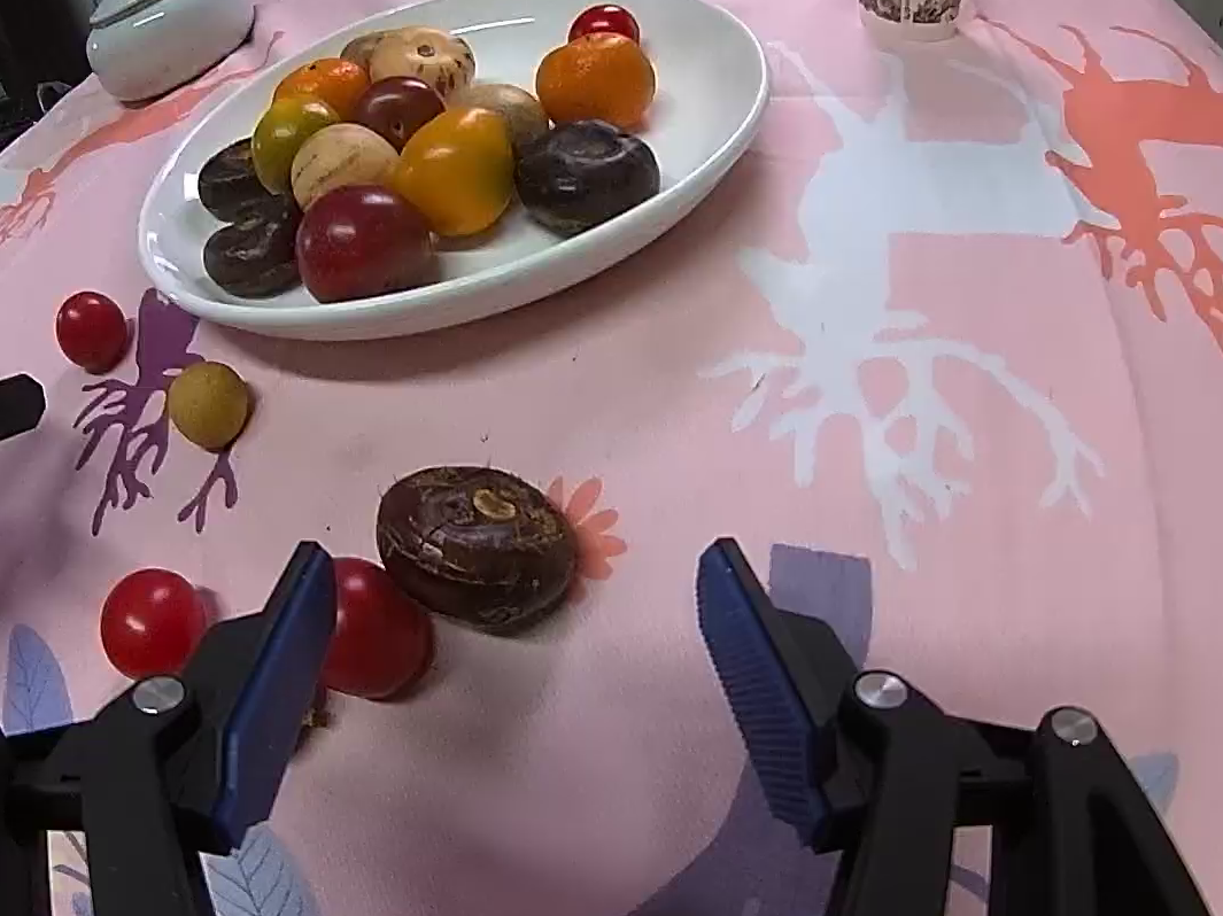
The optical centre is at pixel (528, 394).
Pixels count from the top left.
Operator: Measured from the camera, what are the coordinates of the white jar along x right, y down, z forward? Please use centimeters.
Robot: -25.3, -25.4, 41.7
